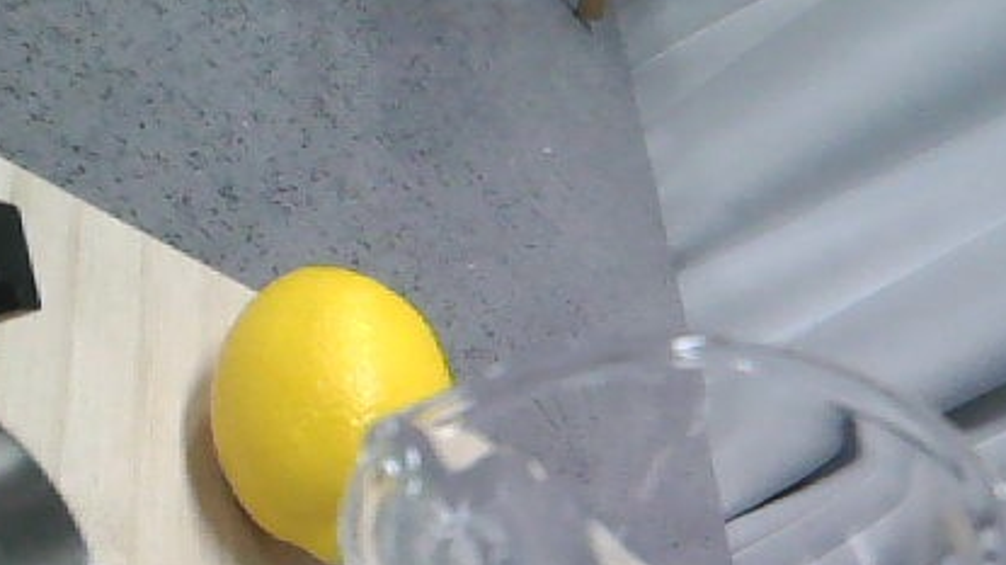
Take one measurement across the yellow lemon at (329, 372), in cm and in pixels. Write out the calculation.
Actual size ≈ 7.4 cm
Opposite edges: (246, 509), (384, 284)
Apparent size = √((384 − 246)² + (509 − 284)²) = 264 px
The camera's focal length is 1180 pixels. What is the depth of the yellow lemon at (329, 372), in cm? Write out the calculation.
Depth = focal length × actual size / apparent size = 1180 × 7.4 / 264 = 33.1 cm
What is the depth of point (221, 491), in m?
0.33
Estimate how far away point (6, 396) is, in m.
0.29
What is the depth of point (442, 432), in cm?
10.4
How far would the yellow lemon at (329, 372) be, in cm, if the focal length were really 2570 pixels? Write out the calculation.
Depth = focal length × actual size / apparent size = 2570 × 7.4 / 264 = 72.0 cm
